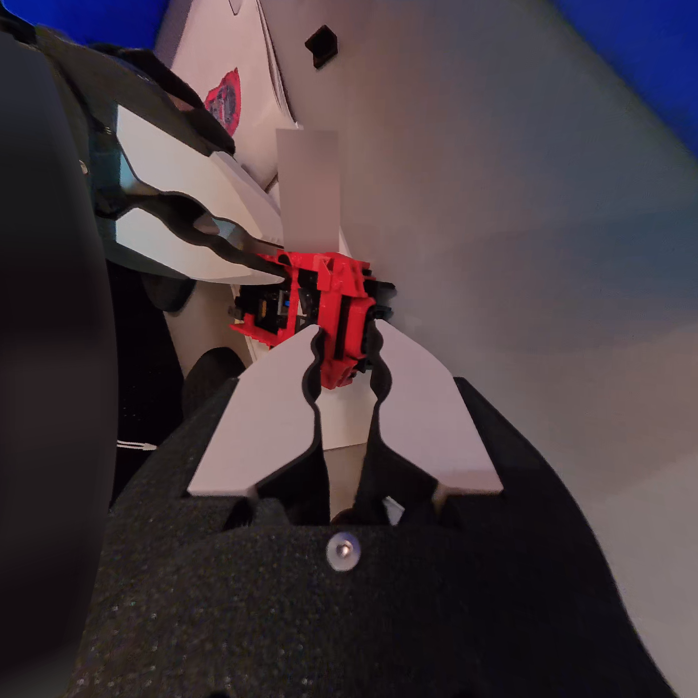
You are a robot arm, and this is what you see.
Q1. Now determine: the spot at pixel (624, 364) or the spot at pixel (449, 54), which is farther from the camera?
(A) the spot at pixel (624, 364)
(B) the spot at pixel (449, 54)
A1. B

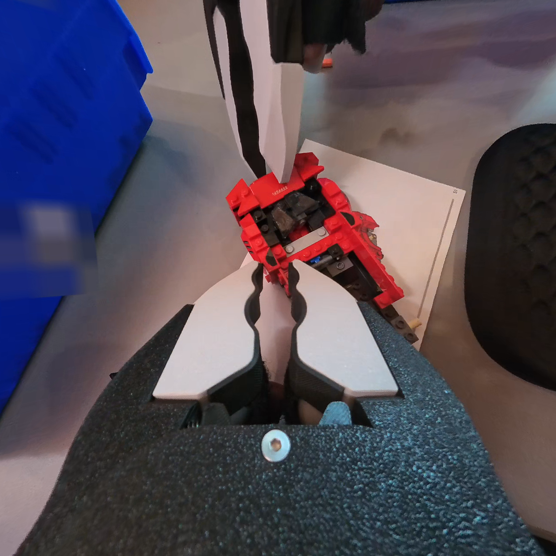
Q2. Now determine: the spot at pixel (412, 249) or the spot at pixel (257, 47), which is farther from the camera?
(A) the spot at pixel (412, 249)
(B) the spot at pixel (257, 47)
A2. A

